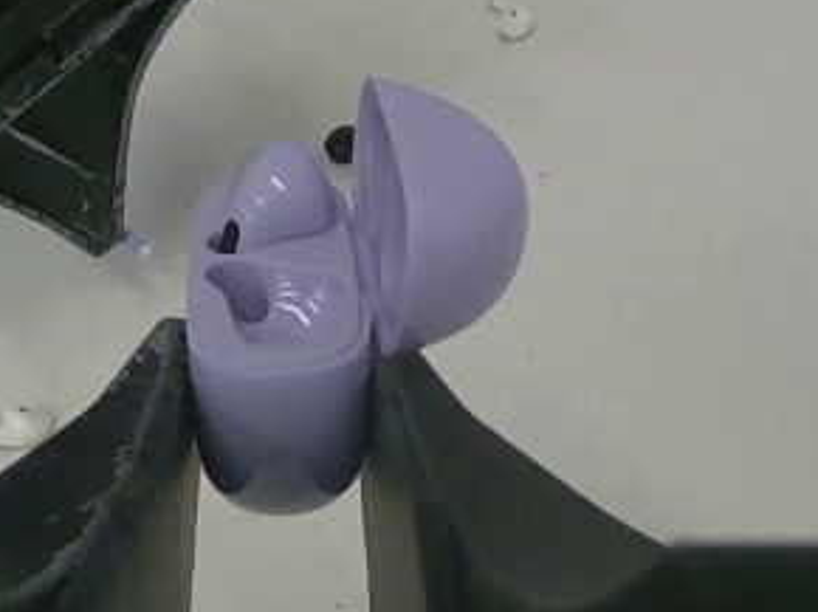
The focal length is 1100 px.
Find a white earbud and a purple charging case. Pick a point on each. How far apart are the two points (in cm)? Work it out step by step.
White earbud: at (511, 18), depth: about 50.0 cm
Purple charging case: at (407, 266), depth: about 11.3 cm
Offset in the image plane: about 12.9 cm
Depth offset = 50.0 - 11.3 = 38.7 cm
Straight-line distance = sqrt(offset in the image plane^2 + depth offset^2) = sqrt(12.9^2 + 38.7^2) = 40.8 cm
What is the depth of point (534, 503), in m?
0.088
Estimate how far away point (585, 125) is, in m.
0.450
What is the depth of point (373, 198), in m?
0.129
